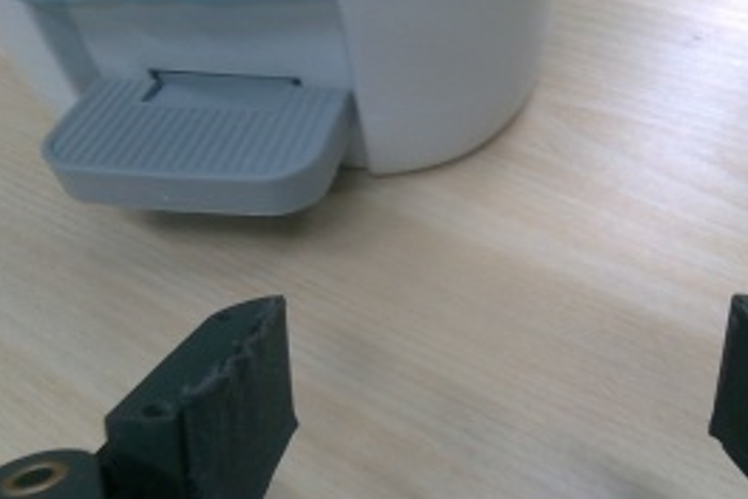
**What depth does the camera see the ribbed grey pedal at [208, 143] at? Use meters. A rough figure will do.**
0.14

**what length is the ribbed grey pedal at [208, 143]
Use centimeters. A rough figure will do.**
7

